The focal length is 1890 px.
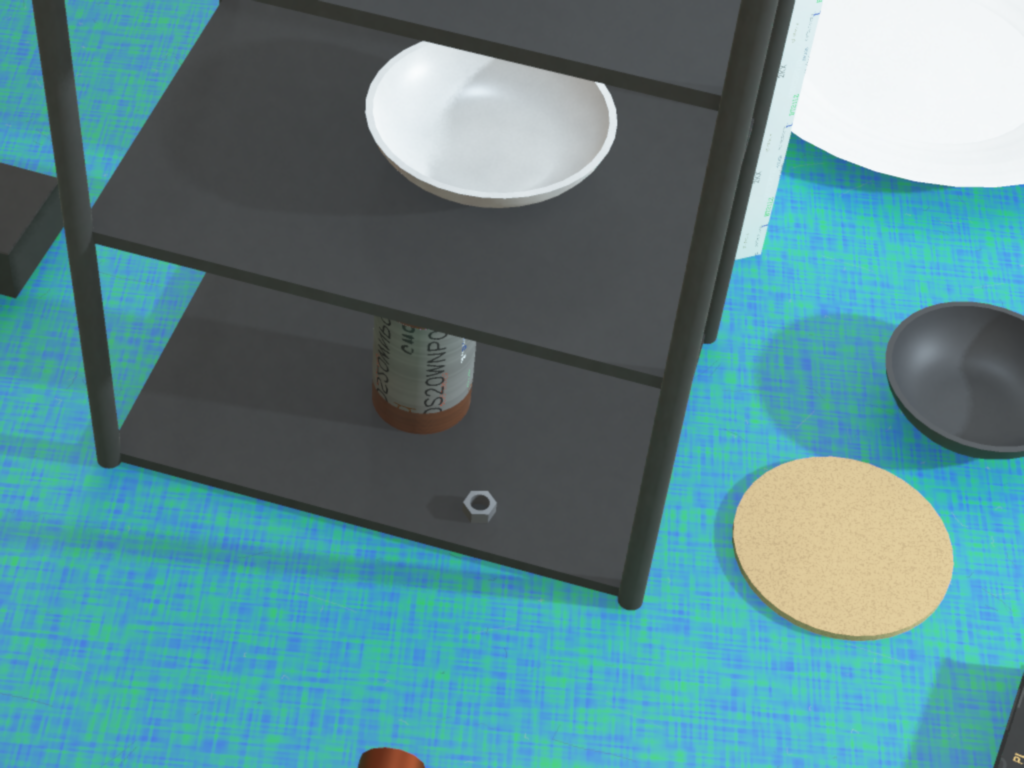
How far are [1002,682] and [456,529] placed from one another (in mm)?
244

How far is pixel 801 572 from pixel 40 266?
0.396 m

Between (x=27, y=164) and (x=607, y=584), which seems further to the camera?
(x=27, y=164)

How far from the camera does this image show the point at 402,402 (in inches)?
33.50

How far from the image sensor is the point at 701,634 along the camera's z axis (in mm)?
813

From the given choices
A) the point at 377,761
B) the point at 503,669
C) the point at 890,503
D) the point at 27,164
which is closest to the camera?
the point at 377,761

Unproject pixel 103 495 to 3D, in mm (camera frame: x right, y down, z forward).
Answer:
(-181, 49, 837)

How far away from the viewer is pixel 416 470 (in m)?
0.851

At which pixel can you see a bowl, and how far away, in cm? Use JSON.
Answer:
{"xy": [487, 126], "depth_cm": 79.4}

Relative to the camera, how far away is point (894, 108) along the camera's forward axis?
1048 mm

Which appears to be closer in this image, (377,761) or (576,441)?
(377,761)

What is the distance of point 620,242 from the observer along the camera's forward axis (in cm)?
76.0

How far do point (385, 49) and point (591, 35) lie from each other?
0.725 feet

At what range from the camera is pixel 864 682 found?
0.803 metres

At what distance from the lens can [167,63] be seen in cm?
103.2

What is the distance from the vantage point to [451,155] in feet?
2.559

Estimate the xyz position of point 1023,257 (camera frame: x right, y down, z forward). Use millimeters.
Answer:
(266, -66, 983)

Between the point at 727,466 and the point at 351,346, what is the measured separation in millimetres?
186
